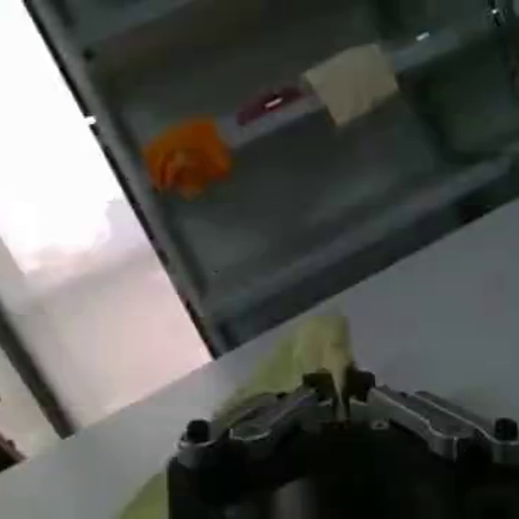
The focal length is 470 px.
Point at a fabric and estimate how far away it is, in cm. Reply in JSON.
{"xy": [353, 82], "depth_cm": 115.1}
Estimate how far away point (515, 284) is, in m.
0.441
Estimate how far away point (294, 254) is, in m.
1.301
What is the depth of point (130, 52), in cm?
122.5
